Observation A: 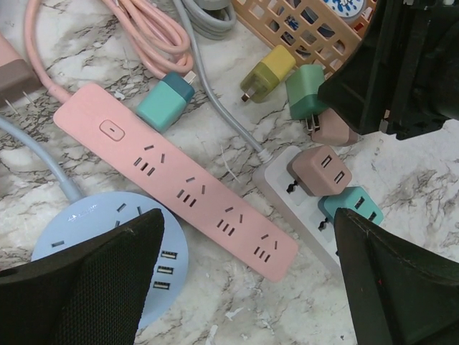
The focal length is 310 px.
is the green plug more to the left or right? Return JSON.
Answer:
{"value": "right"}
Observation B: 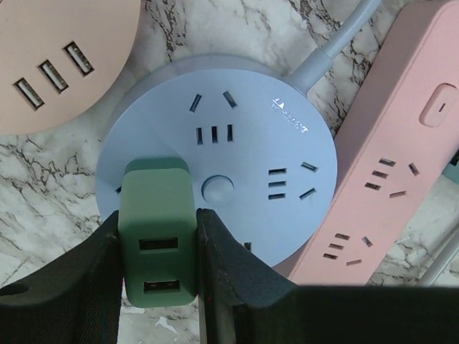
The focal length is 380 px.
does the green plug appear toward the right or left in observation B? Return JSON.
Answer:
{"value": "left"}
